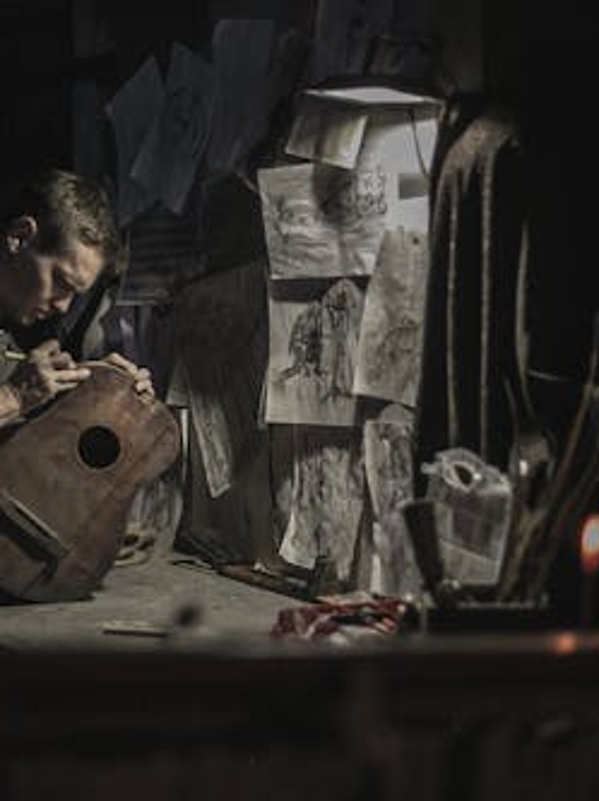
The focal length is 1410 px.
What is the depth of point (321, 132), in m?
4.15
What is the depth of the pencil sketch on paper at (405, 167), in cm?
395.3
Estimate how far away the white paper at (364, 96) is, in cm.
377.1
